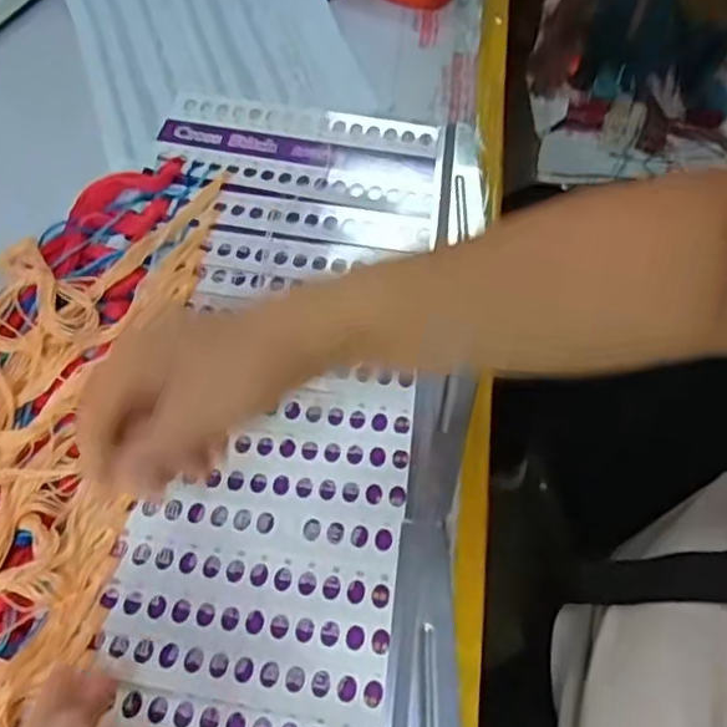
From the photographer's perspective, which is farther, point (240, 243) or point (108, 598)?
point (240, 243)

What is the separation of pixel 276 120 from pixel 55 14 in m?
0.237

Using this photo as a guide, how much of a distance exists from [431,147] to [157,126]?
8.45 inches

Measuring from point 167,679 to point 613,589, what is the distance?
238 mm

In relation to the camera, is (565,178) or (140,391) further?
(565,178)

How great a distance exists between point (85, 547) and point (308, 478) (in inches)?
4.99

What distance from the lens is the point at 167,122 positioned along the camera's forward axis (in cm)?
54.1

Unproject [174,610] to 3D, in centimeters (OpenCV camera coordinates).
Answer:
(-10.1, 13.2, 39.1)

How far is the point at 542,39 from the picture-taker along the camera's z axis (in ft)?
4.325

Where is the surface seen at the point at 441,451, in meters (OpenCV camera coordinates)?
(0.046, 0.051, 0.418)

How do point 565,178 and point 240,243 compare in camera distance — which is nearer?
point 240,243

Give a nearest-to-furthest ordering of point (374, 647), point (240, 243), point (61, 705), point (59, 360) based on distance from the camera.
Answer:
point (61, 705) < point (374, 647) < point (59, 360) < point (240, 243)

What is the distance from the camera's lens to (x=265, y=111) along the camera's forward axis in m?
0.538

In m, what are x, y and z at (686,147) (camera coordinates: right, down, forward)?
(0.577, -0.386, 1.228)

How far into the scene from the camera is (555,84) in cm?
134.6

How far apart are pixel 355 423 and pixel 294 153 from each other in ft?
0.726

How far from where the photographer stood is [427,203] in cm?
49.5

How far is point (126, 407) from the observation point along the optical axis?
341 mm

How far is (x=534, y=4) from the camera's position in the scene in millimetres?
936

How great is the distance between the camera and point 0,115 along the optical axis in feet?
1.824

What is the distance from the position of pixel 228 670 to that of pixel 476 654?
0.129 metres

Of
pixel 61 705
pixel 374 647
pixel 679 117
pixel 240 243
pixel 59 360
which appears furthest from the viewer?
pixel 679 117

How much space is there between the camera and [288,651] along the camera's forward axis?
0.380 m
